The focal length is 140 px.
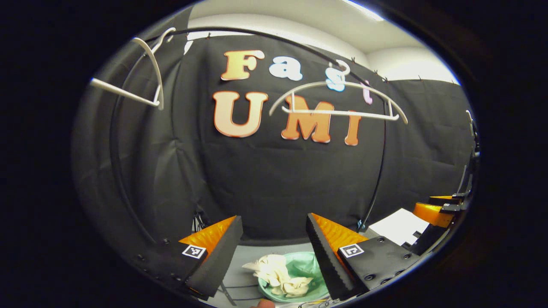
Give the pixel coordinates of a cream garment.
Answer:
[280,273]

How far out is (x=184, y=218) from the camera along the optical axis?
0.63 m

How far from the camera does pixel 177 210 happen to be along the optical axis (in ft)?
1.95

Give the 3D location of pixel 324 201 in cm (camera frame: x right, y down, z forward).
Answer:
(36.6, 37.0, 88.5)

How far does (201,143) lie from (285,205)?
680 millimetres

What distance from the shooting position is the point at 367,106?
0.78 metres

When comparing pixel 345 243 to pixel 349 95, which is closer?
pixel 345 243

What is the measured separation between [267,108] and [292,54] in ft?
1.78

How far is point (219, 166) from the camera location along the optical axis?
0.76 meters

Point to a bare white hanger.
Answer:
(338, 102)

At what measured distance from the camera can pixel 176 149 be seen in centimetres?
67.0

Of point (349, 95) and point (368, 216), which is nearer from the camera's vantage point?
point (349, 95)

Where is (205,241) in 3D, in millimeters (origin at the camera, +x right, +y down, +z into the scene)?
(-57, 82, 84)

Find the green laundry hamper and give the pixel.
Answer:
(306, 265)

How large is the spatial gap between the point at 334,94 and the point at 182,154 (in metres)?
1.06

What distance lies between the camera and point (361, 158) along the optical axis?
854 millimetres

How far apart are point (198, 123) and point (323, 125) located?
746 mm

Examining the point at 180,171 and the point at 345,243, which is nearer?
the point at 345,243

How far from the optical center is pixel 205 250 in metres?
0.07

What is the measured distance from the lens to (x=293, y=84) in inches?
28.96
